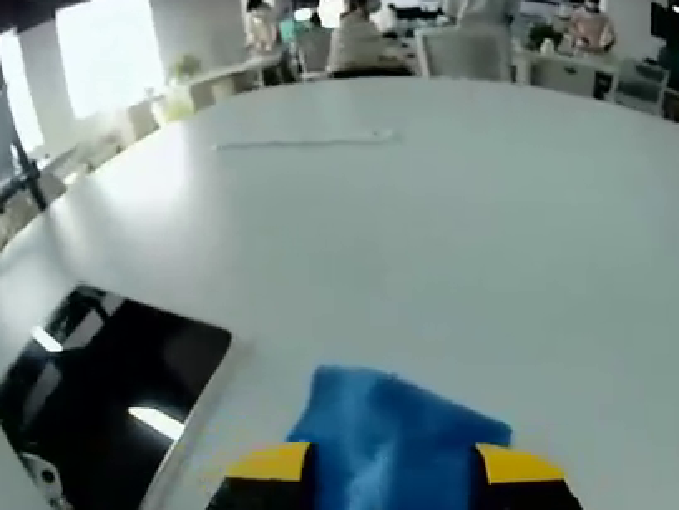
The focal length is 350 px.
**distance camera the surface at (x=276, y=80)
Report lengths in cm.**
377.9 cm

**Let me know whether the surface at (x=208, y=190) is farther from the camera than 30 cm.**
Yes

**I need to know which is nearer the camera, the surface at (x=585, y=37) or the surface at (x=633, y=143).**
The surface at (x=633, y=143)

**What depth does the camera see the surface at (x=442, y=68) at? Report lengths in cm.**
151.5 cm

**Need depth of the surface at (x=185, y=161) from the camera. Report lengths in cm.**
52.5 cm

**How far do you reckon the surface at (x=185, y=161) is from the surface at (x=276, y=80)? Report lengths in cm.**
381.9 cm

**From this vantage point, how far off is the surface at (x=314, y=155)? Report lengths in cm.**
43.0 cm

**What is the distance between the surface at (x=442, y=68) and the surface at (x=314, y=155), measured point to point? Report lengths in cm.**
144.9 cm

